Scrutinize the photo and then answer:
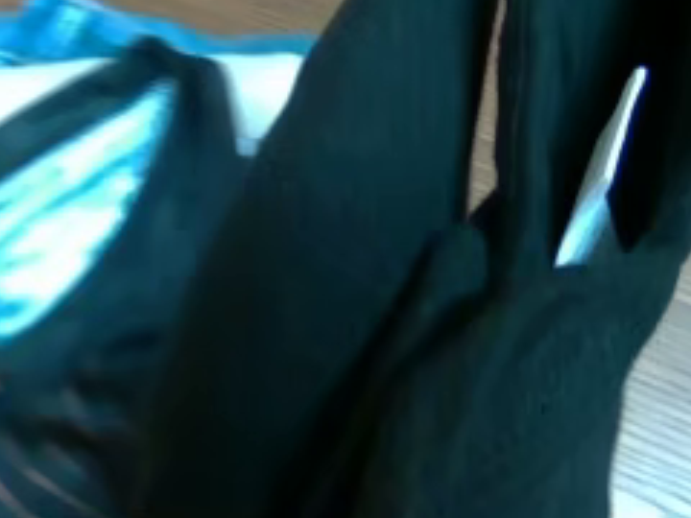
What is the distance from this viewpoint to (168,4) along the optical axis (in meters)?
0.459

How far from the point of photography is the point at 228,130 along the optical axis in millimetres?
298

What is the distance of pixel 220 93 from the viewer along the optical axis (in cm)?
30.0

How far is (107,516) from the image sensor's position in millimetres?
263

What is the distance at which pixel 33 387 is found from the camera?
270 millimetres

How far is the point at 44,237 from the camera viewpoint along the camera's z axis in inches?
10.96

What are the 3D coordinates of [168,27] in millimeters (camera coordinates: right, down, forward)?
(-84, -110, 443)

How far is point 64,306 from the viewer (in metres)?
0.274

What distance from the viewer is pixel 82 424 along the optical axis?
0.882 ft

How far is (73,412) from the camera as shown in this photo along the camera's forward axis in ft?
0.884
